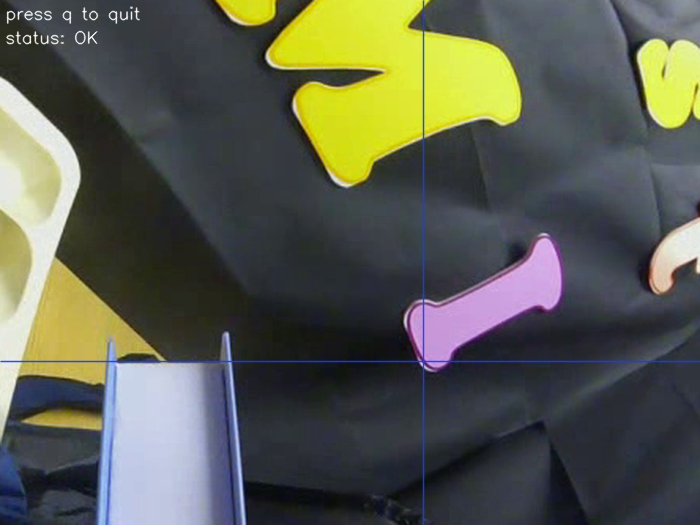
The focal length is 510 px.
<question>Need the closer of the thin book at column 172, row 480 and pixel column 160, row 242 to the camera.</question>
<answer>the thin book at column 172, row 480</answer>
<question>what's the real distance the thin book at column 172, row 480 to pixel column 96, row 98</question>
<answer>44.0 cm</answer>
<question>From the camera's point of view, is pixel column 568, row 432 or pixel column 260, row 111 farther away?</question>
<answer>pixel column 568, row 432</answer>
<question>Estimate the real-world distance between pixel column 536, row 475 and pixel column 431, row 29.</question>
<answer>96.8 cm</answer>
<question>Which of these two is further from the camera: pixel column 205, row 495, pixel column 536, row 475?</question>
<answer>pixel column 536, row 475</answer>
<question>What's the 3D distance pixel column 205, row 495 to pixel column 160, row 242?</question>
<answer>48.4 cm</answer>
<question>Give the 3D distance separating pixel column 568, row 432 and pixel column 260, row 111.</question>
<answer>98.6 cm</answer>
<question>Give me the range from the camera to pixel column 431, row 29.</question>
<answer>51.4 cm</answer>
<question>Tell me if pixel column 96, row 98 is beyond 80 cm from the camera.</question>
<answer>no</answer>
